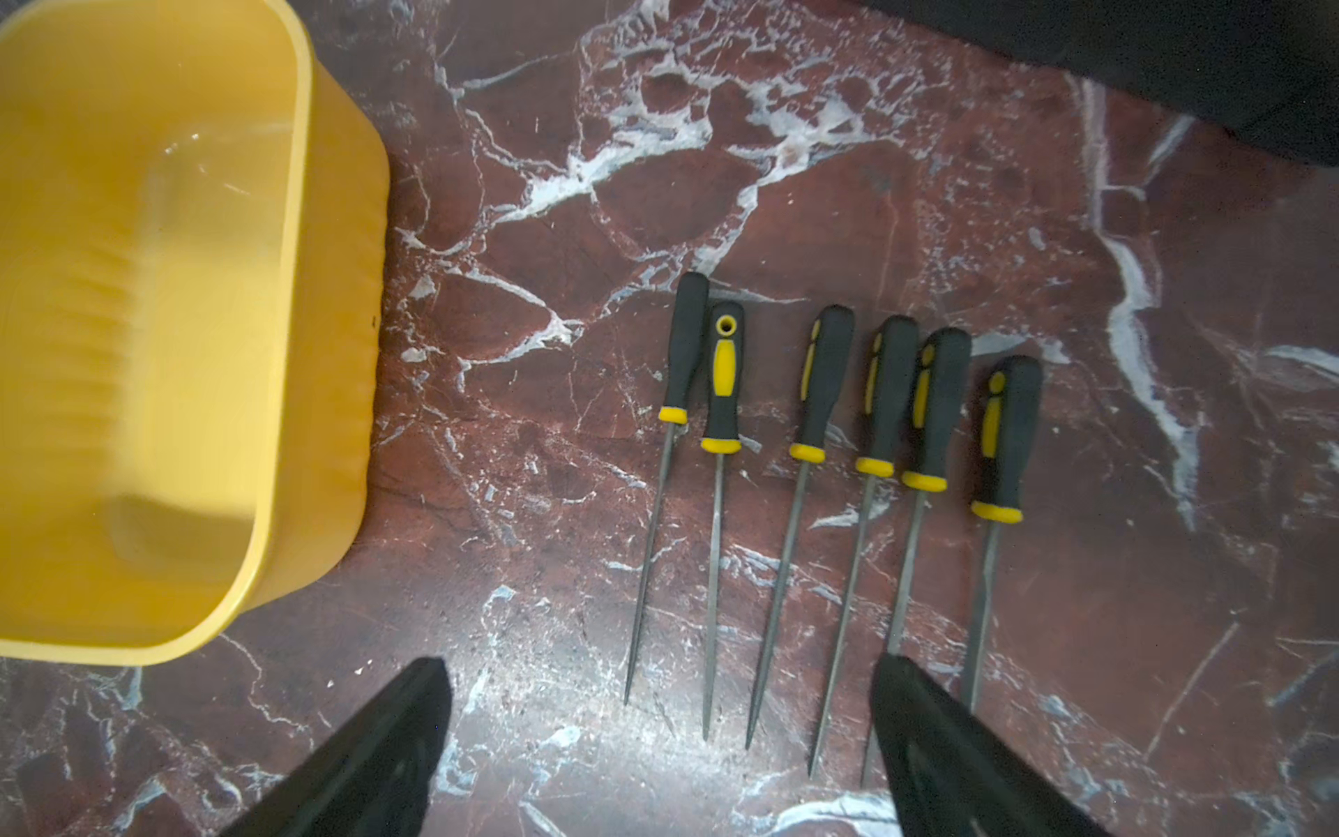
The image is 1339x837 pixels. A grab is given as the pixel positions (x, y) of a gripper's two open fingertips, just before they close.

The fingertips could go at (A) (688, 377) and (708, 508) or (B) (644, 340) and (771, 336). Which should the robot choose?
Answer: B

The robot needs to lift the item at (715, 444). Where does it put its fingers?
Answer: [[639, 424], [759, 460]]

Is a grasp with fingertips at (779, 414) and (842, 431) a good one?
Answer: Yes

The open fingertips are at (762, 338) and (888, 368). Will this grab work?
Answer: No

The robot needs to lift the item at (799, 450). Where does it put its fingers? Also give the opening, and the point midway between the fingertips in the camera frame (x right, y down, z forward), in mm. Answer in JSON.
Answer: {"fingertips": [[764, 489], [827, 504]], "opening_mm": 27, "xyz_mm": [59, 34, 201]}

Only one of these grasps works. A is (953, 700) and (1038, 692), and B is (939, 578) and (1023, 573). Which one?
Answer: B

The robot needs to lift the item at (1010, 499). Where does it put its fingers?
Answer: [[941, 515], [1027, 533]]

